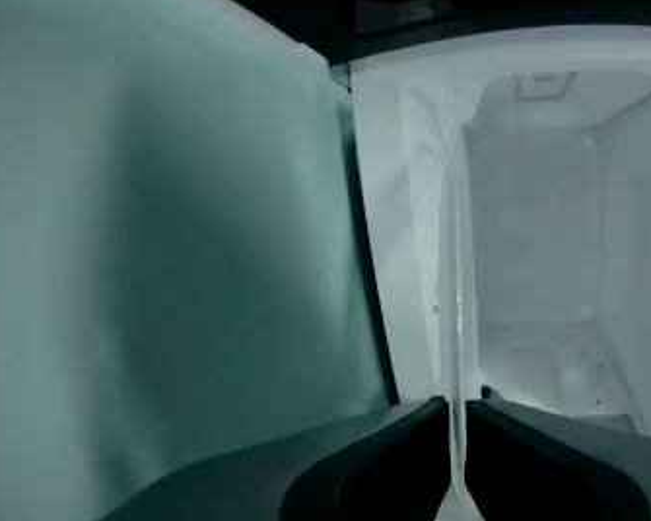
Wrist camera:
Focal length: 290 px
pixel [508, 261] distance to camera	0.35 m
pixel [599, 385] distance to camera	0.19 m
pixel [515, 170] distance to camera	0.31 m
pixel [515, 370] distance to camera	0.27 m
pixel [500, 296] distance to camera	0.36 m
